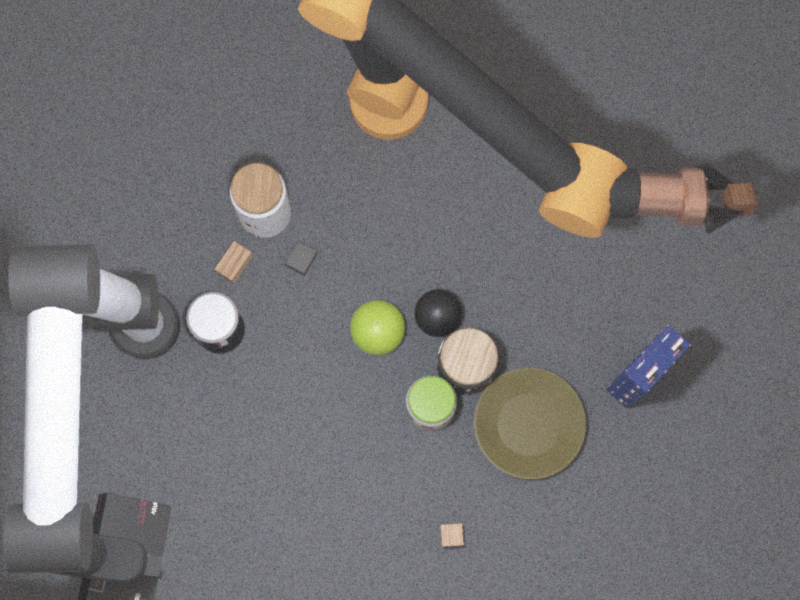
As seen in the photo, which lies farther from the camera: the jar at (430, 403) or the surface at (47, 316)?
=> the jar at (430, 403)
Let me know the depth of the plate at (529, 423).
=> approximately 7.3 ft
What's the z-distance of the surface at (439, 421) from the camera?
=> approximately 7.0 ft
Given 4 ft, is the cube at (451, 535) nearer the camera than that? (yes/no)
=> no
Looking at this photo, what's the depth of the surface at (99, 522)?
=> approximately 6.4 ft
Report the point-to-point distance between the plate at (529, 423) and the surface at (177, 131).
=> approximately 2.3 ft
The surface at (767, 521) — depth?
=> approximately 7.2 ft
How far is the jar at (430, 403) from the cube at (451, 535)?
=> approximately 0.6 ft
